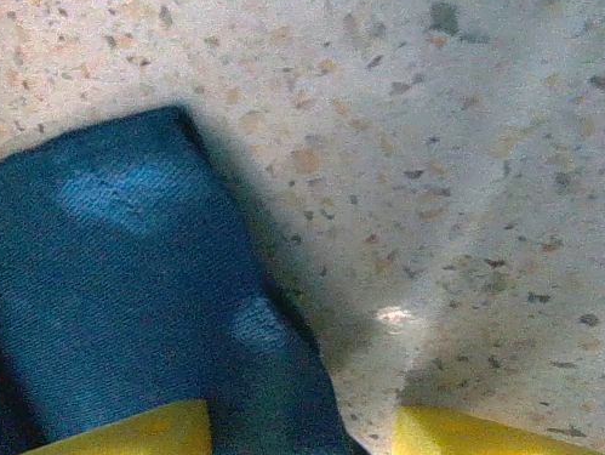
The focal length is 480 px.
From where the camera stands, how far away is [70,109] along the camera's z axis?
8.3 centimetres

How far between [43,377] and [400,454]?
0.08m

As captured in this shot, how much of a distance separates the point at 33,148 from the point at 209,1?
0.04 m

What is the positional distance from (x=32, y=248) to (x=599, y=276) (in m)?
0.10

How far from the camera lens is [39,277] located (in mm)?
95

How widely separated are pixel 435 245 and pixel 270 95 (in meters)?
0.03

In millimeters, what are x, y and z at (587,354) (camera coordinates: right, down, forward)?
(43, 19, 71)

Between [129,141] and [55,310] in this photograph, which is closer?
[129,141]

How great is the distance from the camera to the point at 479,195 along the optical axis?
2.62 inches

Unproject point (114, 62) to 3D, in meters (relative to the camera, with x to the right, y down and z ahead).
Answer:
(-0.030, -0.027, 0.077)

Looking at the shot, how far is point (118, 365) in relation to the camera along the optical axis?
9.6cm

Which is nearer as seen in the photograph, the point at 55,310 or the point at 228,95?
the point at 228,95

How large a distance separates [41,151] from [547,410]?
3.85 inches

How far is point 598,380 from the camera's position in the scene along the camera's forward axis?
7.2 centimetres

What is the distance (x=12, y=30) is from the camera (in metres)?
0.08

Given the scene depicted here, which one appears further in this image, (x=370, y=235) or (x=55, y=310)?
(x=55, y=310)

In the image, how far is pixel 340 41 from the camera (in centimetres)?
6.4

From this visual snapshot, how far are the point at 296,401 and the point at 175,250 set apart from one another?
0.03m

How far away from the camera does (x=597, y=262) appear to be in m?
0.07

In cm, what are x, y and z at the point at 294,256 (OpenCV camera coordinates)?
(-0.1, 0.5, 8.1)

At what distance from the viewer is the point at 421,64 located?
6.2cm
